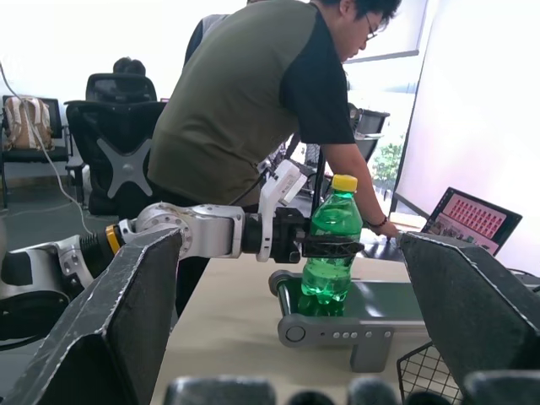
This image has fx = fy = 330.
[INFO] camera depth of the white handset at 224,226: white handset not found
[INFO] depth order the person at 262,101 vs the surface at 440,288 - farther: the person at 262,101
[INFO] the surface at 174,242/the surface at 274,51 closer to camera: the surface at 174,242
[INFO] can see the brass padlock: no
[INFO] front-most of the surface at 441,272, the surface at 311,68: the surface at 441,272
